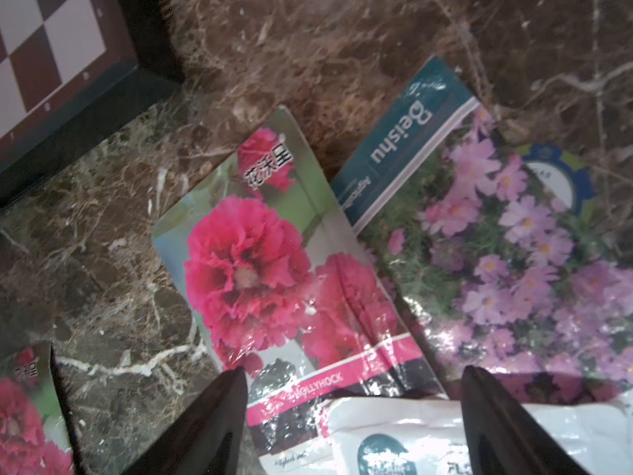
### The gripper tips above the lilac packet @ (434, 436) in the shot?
Yes

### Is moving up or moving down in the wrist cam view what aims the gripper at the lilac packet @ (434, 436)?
Down

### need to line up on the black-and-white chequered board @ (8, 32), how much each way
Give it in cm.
18.2 centimetres to the left; 9.8 centimetres up

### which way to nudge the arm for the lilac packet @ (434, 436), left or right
Right

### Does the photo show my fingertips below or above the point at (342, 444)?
Above

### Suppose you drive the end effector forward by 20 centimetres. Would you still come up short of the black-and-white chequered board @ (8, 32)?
No

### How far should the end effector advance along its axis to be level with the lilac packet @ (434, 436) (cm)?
1.2 centimetres

